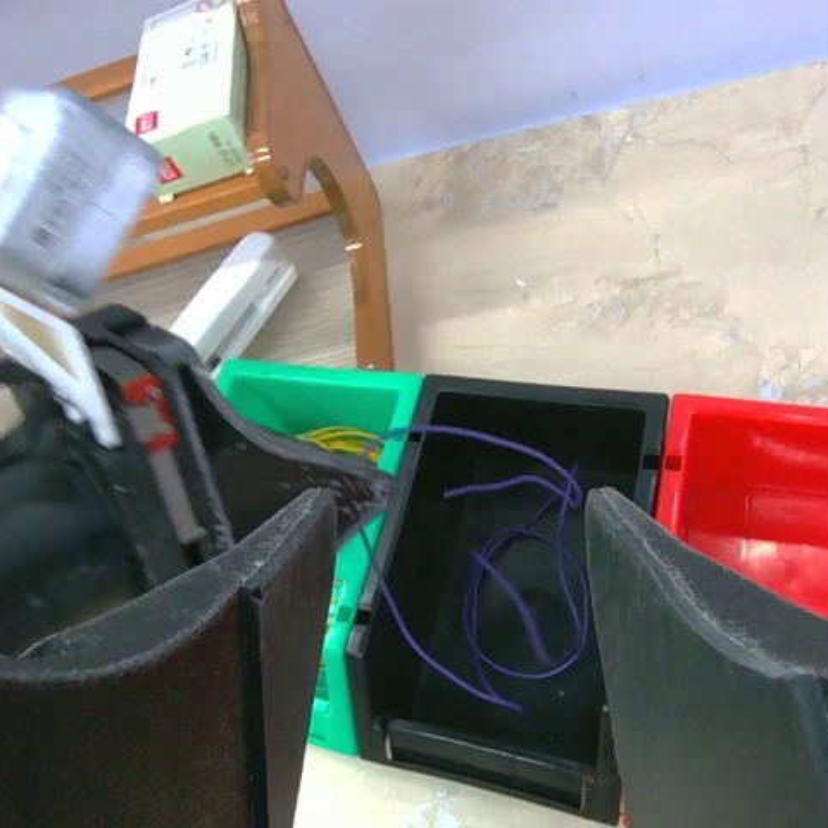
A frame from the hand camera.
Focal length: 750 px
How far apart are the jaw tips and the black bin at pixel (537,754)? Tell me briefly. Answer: 21.2 cm in a straight line.
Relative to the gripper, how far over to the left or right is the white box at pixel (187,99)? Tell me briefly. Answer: Just about 13.0 cm left.
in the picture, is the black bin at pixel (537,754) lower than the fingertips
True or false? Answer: True.
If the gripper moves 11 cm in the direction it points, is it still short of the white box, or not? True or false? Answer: True
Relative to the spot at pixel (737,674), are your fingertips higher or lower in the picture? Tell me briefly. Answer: In the picture, the fingertips appear higher than the spot at pixel (737,674).
